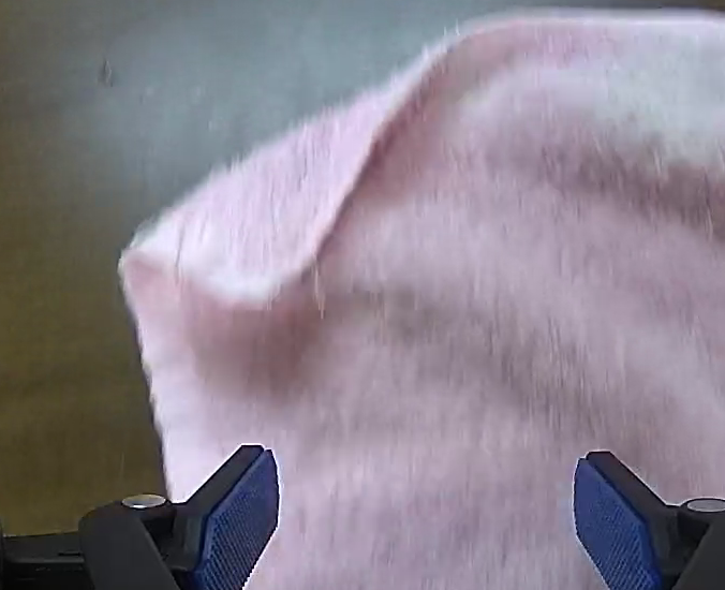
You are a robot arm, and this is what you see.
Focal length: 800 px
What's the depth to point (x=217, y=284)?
About 21.4 cm from the camera.
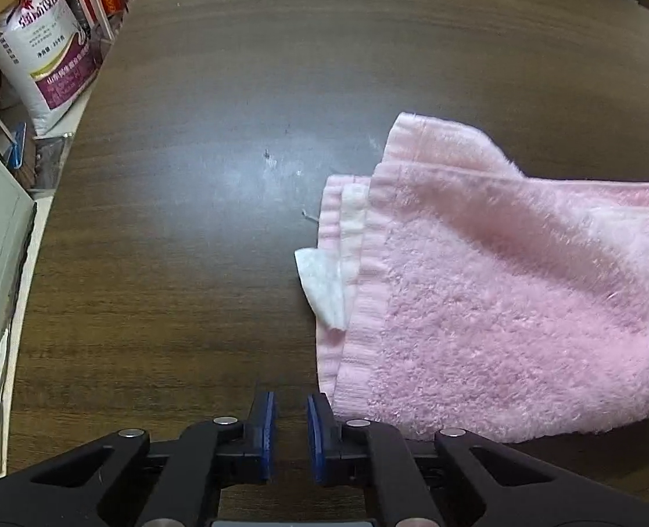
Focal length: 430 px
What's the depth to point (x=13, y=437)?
About 15.3 cm from the camera.
